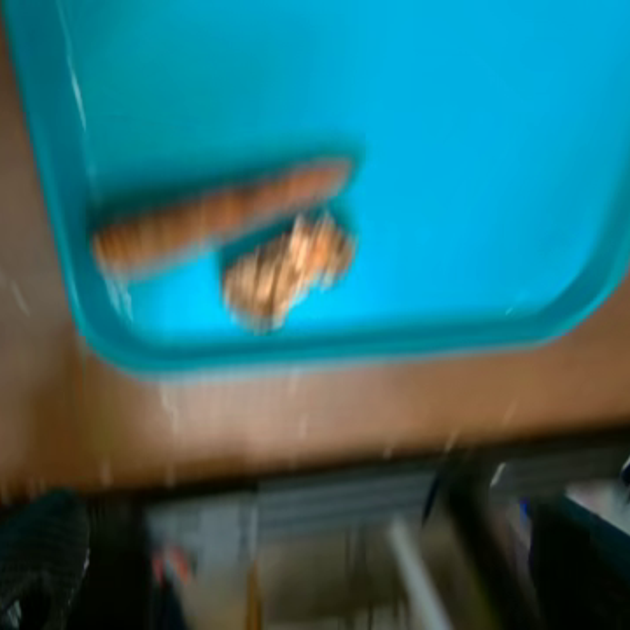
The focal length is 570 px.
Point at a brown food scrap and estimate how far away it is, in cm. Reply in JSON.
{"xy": [296, 263], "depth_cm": 27.4}
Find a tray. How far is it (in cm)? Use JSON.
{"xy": [510, 107], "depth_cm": 27.1}
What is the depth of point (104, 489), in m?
0.364
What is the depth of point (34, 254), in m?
0.264
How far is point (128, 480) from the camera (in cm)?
36.4
